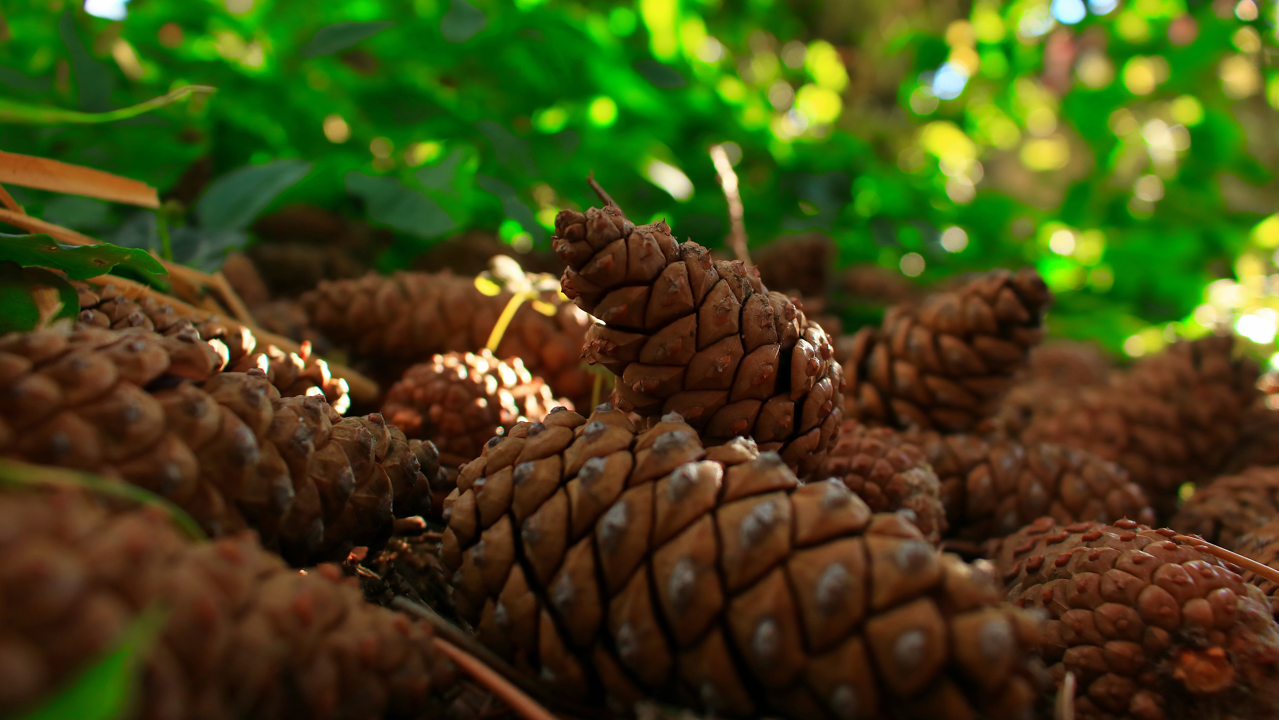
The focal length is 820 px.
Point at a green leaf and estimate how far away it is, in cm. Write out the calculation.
Location: (247, 192)
Edges: (197, 219), (306, 162)
Apparent size = √((306 − 197)² + (219 − 162)²) = 123 px
Physical size ≈ 3.5 cm
Depth = focal length × physical size / apparent size = 820 × 3.5 / 123 = 23.3 cm
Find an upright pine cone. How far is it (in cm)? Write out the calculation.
Location: (698, 337)
Edges: (555, 229), (834, 434)
Apparent size = √((834 − 555)² + (434 − 229)²) = 346 px
Physical size ≈ 6.0 cm
Depth = focal length × physical size / apparent size = 820 × 6.0 / 346 = 14.2 cm
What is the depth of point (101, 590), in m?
0.089
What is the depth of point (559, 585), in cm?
11.7
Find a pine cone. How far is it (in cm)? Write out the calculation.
Location: (718, 579)
Edges: (447, 513), (1025, 666)
Apparent size = √((1025 − 447)² + (666 − 513)²) = 598 px
Physical size ≈ 8.3 cm
Depth = focal length × physical size / apparent size = 820 × 8.3 / 598 = 11.4 cm
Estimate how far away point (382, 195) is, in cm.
25.6
